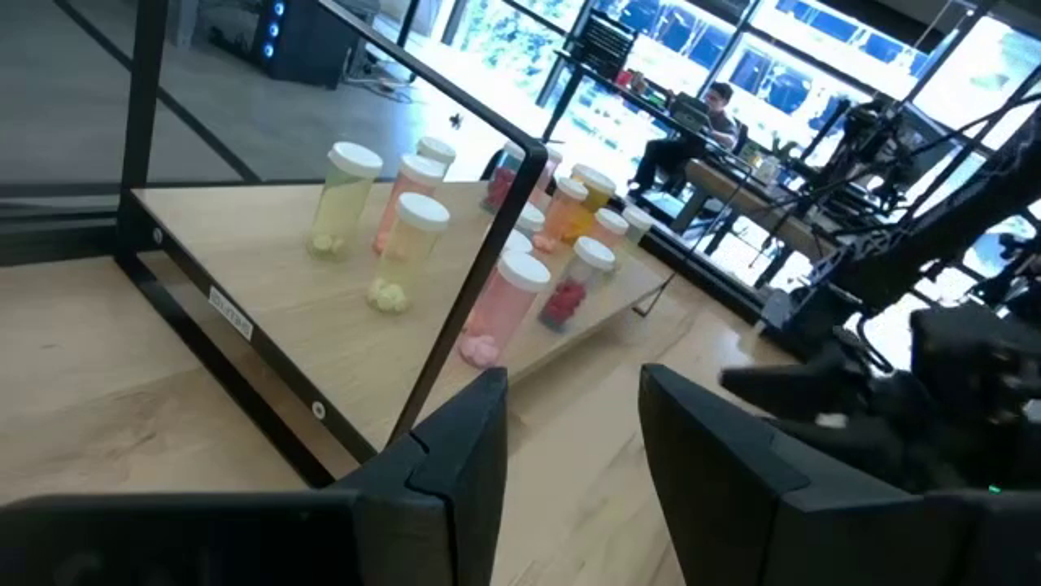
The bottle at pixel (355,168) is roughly 23 millimetres across.
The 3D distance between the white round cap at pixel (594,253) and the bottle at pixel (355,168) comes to 154 millimetres.
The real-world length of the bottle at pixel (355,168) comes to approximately 68 millimetres.
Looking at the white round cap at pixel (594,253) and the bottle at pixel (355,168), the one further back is the white round cap.
